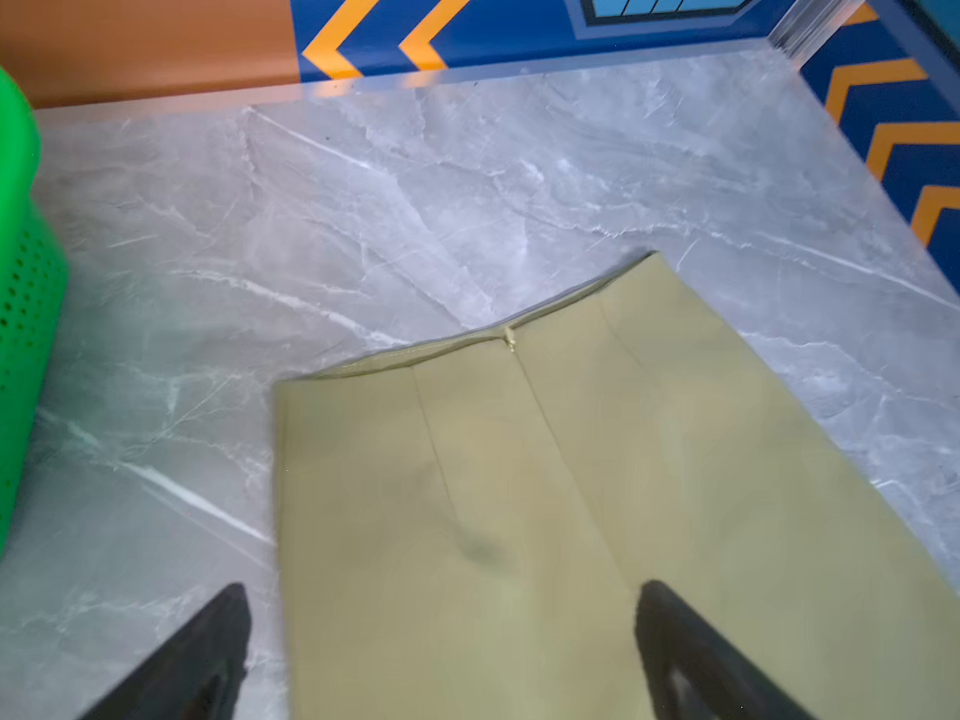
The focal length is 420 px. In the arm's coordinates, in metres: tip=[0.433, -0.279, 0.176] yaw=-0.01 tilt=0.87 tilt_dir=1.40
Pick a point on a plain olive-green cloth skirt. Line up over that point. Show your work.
Plain olive-green cloth skirt: at (571, 453)
Going straight down, the gripper lands at: (389, 574)
Error right in the image ≈ 0.117 m
Error up in the image ≈ 0.066 m
Image right, in the arm's axes = (cos(yaw), sin(yaw)) = (cos(-0.01), sin(-0.01)) = (1.000, -0.010)
Image up, in the arm's axes = (-sin(yaw), cos(yaw)) = (0.010, 1.000)
Move = error right * image right + error up * image up = 0.117 * (1.000, -0.010) + 0.066 * (0.010, 1.000) = (0.118, 0.065) m
Target = tip + move = (0.433, -0.279) + (0.118, 0.065) = (0.551, -0.214) m
Length of the move = sqrt(0.118^2 + 0.065^2) = 0.135 m
Lined up already (within 0.02 m)? 0.135 >= 0.02, so no
